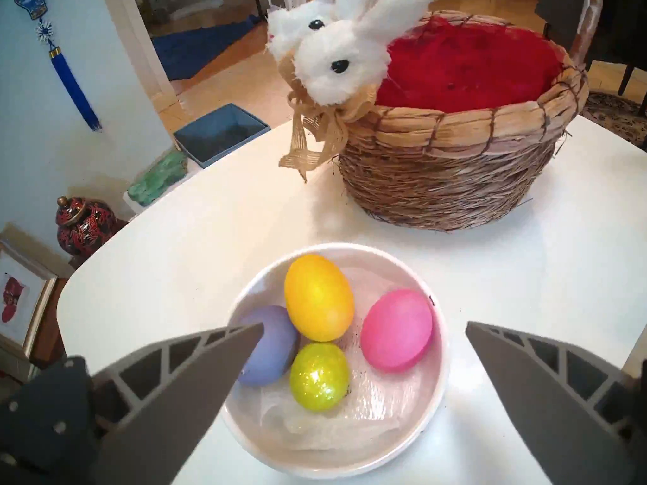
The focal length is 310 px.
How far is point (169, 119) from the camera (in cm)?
214.4
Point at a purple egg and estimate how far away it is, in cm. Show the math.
Location: (272, 344)
Opposite edges: (267, 385), (268, 305)
Span in the image = √((268 − 267)² + (385 − 305)²) = 80 px
Physical span ≈ 4.6 cm
Distance from the camera = focal length × physical span ÷ span in the image = 310 × 4.6 ÷ 80 = 17.8 cm
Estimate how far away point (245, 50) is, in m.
2.859
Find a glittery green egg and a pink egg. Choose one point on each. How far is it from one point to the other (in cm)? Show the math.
Glittery green egg: at (319, 385), depth ≈ 16.1 cm
Pink egg: at (397, 329), depth ≈ 17.3 cm
Gap across the image ≈ 5.1 cm
Depth gap = 17.3 − 16.1 = 1.2 cm
Total distance = √(gap across the image² + depth gap²) = √(5.1² + 1.2²) = 5.2 cm
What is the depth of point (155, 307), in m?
0.255
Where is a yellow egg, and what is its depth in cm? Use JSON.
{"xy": [319, 297], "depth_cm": 17.5}
